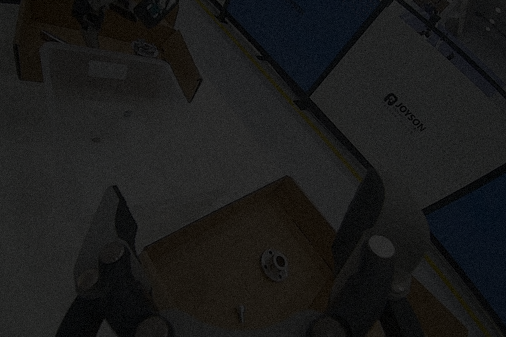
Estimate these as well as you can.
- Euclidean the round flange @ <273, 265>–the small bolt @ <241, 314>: 8.7 cm
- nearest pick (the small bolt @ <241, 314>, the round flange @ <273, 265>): the small bolt
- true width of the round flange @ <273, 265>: 4.5 cm
